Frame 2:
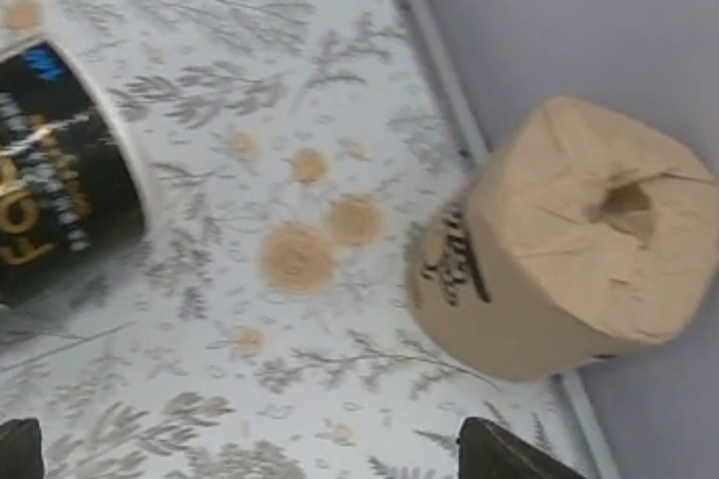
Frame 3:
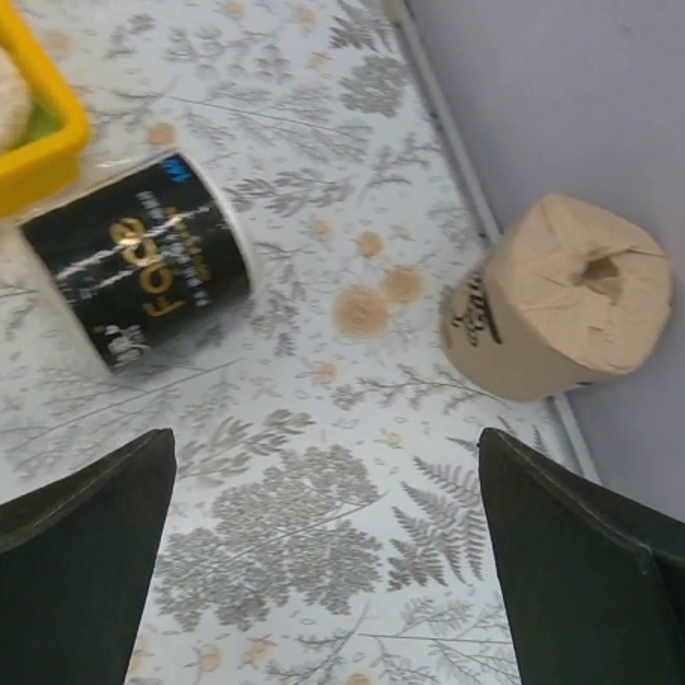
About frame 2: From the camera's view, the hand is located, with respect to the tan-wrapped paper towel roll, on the left.
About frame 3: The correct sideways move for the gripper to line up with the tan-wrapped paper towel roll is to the right.
